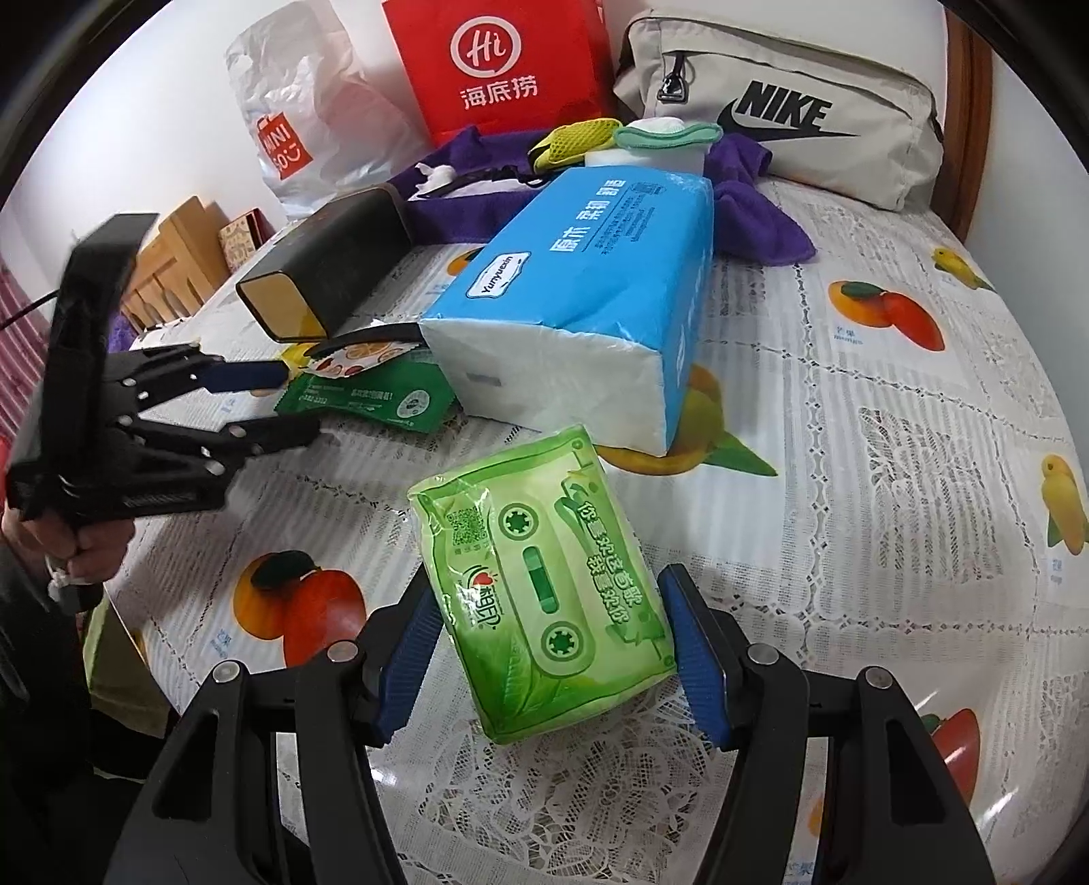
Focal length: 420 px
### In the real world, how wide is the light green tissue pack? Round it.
Approx. 5 cm.

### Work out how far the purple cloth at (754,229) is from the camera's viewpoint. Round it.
Approx. 20 cm.

